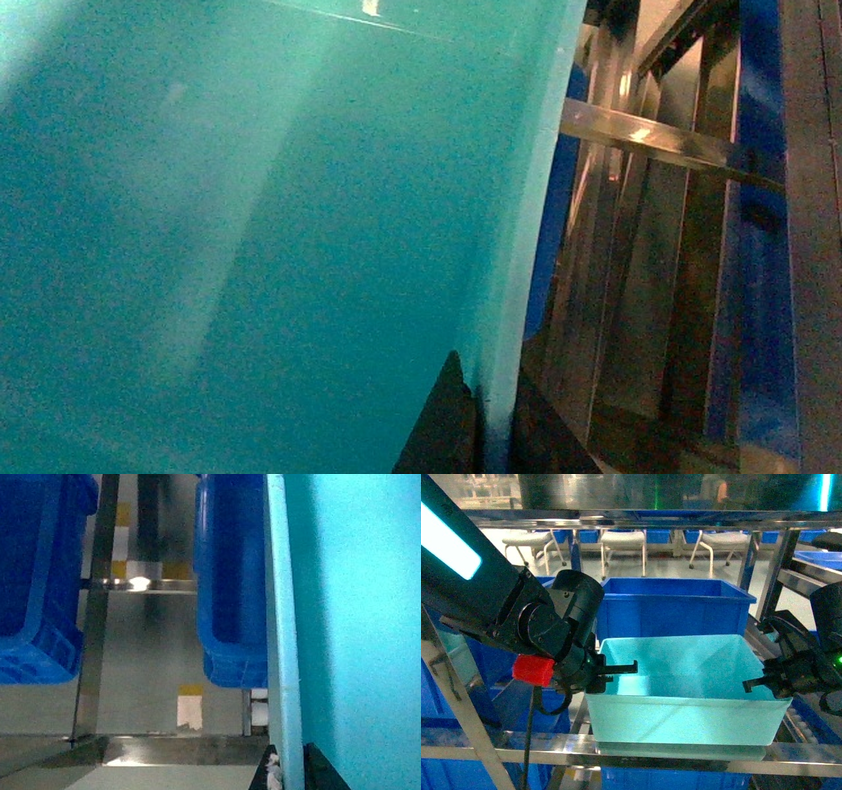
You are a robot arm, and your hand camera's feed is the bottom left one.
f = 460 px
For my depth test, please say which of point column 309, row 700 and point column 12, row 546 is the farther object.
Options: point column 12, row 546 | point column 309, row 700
point column 12, row 546

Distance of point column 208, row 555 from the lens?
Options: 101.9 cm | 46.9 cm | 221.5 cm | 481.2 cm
46.9 cm

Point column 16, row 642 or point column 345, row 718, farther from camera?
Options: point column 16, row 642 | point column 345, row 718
point column 16, row 642

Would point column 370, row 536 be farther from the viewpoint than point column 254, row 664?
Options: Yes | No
No

